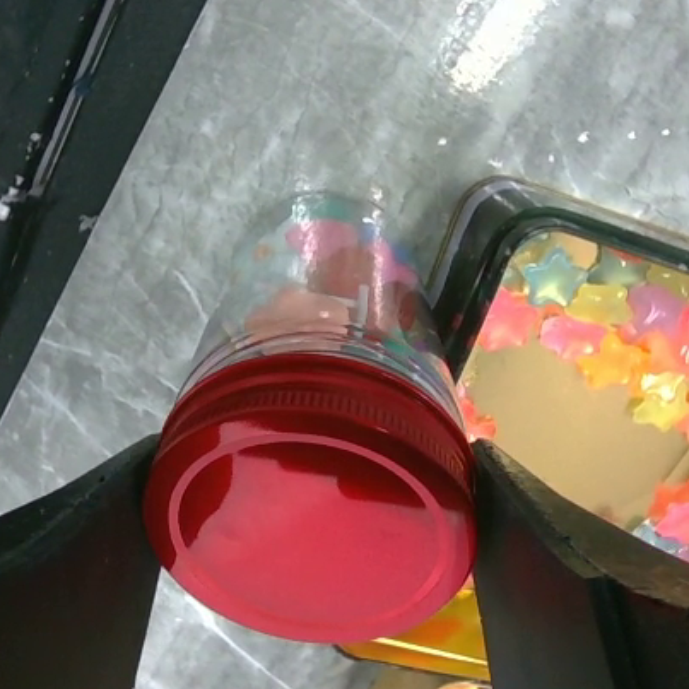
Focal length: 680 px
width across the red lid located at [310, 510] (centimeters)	5.9
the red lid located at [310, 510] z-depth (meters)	0.123
